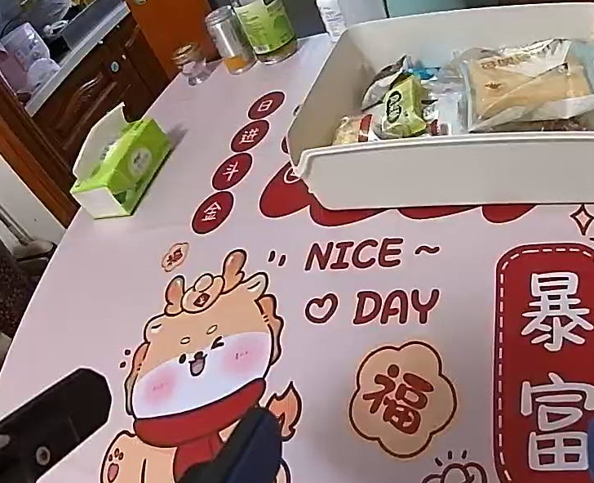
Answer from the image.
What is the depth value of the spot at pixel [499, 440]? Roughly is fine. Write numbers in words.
Twenty-nine centimetres
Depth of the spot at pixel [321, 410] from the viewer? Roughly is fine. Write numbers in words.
Thirty-six centimetres
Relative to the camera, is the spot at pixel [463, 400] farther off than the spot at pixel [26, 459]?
Yes
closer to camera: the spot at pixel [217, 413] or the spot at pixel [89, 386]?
The spot at pixel [89, 386]
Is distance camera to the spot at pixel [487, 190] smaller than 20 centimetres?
No
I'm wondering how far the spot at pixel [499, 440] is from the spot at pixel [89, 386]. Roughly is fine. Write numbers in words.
Twenty-six centimetres
